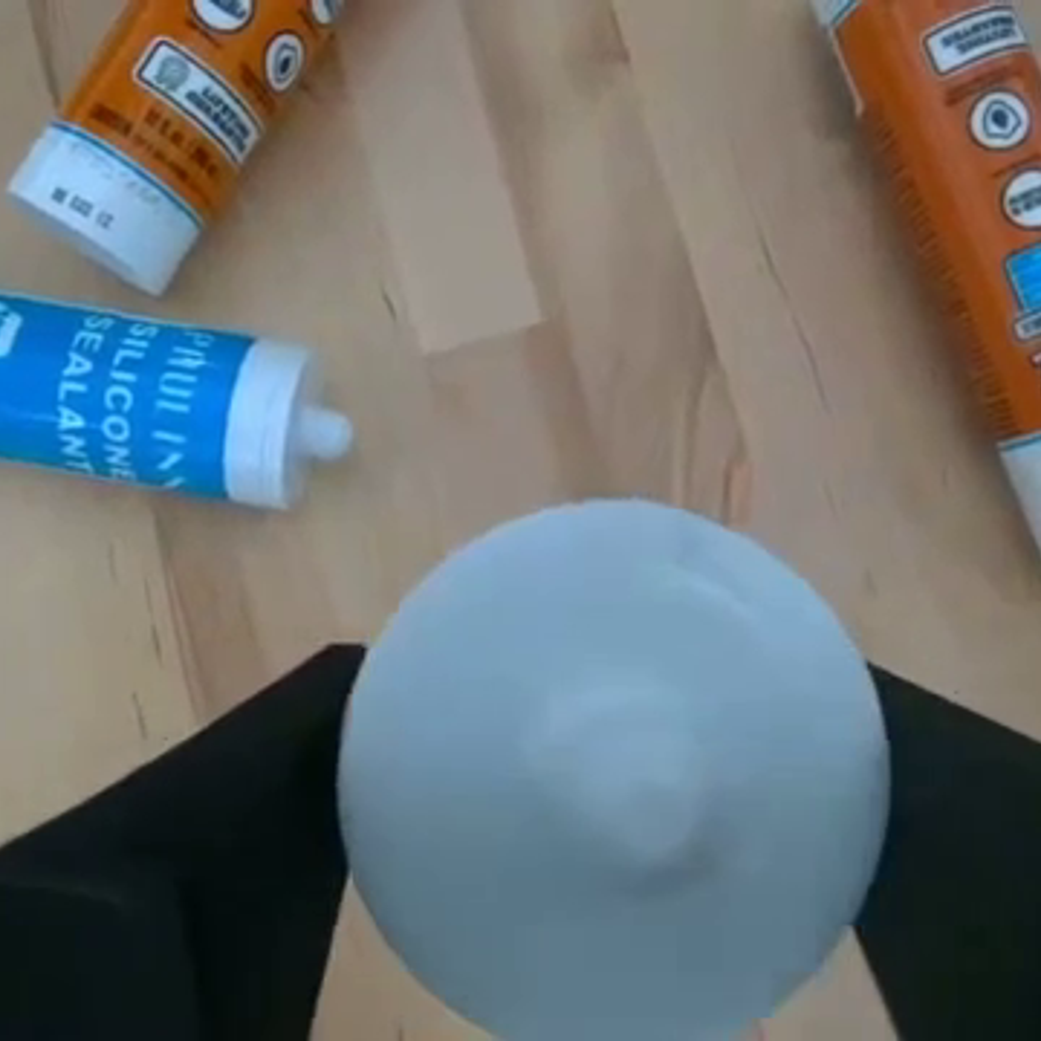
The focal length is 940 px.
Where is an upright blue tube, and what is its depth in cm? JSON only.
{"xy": [614, 759], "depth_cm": 7.5}
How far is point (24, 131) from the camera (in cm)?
29.8
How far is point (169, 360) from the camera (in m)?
0.249
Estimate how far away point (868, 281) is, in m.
0.310
